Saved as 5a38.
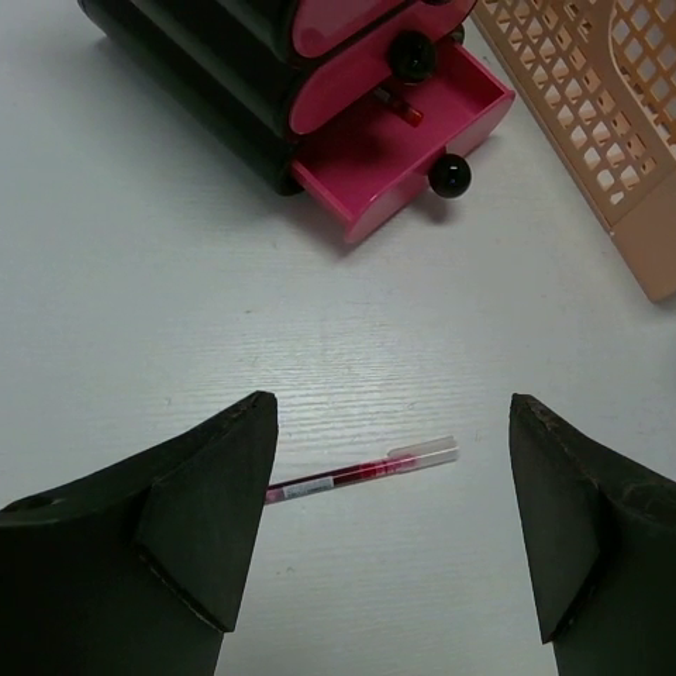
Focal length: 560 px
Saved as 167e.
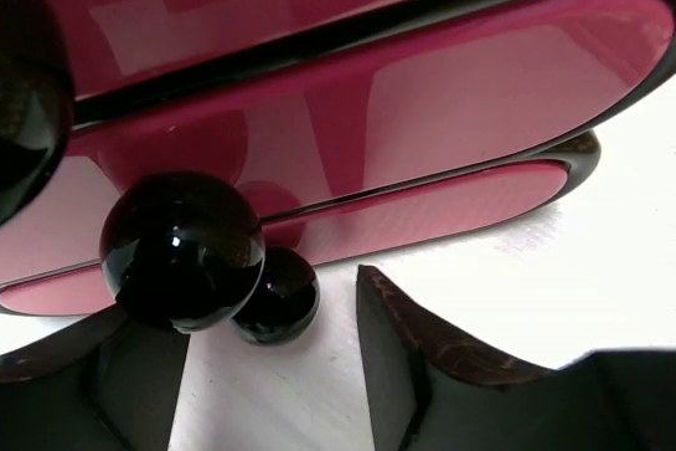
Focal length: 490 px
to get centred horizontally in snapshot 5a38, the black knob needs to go left.
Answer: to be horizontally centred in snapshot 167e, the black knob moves right.
